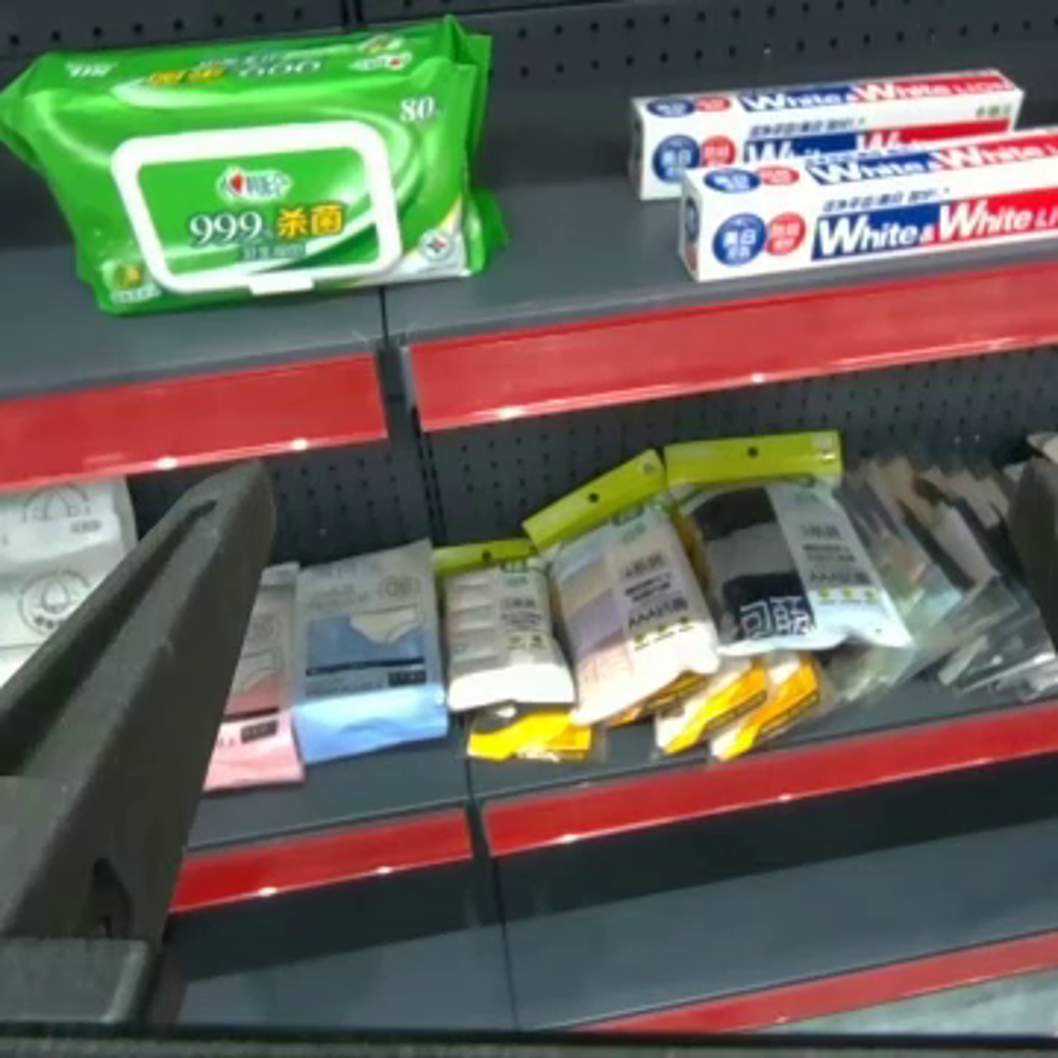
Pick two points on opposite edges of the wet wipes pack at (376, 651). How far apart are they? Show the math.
True span ≈ 10.9 cm
Edge pixels: (301, 658), (438, 646)
Span in the image = √((438 - 301)² + (658 - 646)²) = 138 px
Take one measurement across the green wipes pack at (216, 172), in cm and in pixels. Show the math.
True span ≈ 18.1 cm
Edge pixels: (52, 187), (473, 149)
Span in the image = √((473 - 52)² + (187 - 149)²) = 423 px
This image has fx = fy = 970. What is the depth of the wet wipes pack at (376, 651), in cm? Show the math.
Distance from the camera = focal length × true span / span in the image = 970 × 10.9 / 138 = 76.6 cm
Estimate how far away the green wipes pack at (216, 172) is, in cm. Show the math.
Distance from the camera = focal length × true span / span in the image = 970 × 18.1 / 423 = 41.5 cm
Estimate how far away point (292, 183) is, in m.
0.42
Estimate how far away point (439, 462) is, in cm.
83.7
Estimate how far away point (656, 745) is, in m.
0.74
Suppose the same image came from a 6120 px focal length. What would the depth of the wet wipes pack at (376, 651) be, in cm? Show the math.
Distance from the camera = focal length × true span / span in the image = 6120 × 10.9 / 138 = 483.4 cm
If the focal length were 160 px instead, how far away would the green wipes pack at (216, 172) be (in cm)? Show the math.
Distance from the camera = focal length × true span / span in the image = 160 × 18.1 / 423 = 6.8 cm
